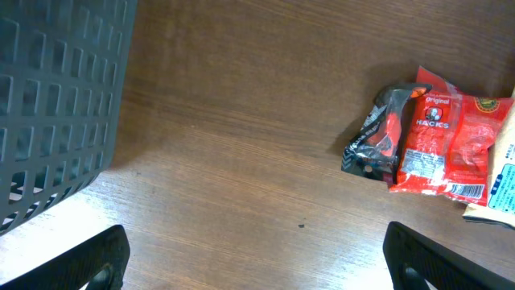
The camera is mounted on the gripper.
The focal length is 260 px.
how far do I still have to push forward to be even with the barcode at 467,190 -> 19.4 centimetres
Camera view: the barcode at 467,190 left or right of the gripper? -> Right
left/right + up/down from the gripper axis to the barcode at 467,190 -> 26.1 centimetres right / 11.9 centimetres down
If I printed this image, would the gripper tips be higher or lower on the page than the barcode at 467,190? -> Lower
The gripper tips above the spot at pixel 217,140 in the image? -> No
